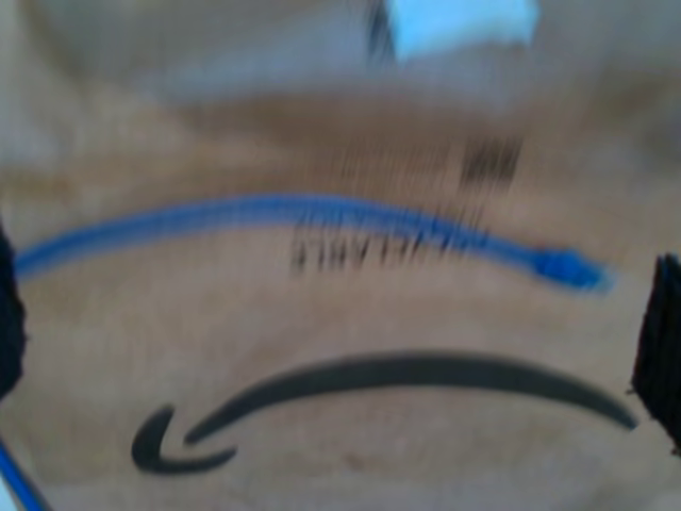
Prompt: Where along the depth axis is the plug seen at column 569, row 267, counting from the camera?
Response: 351mm

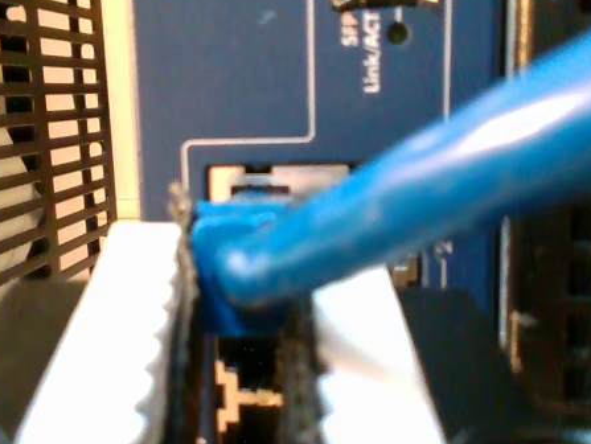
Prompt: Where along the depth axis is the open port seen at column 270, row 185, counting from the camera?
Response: 100mm

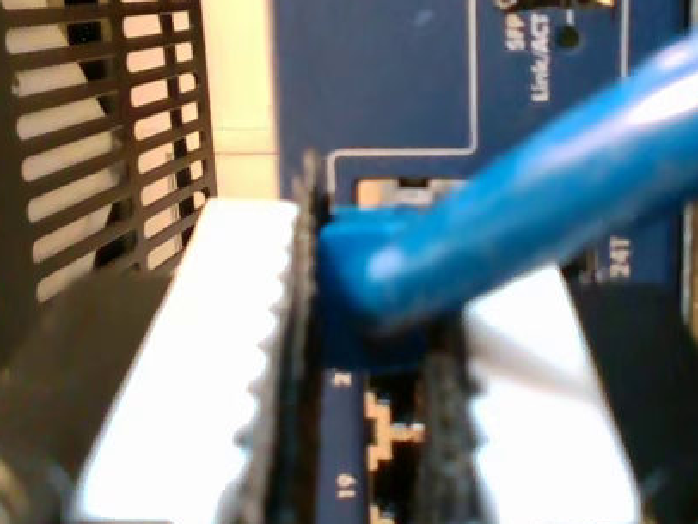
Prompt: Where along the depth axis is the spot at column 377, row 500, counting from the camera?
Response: 129mm

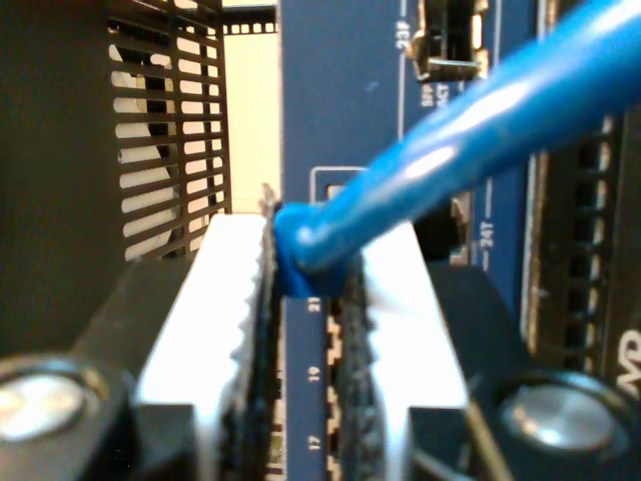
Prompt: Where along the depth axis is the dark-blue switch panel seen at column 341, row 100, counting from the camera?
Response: 110mm

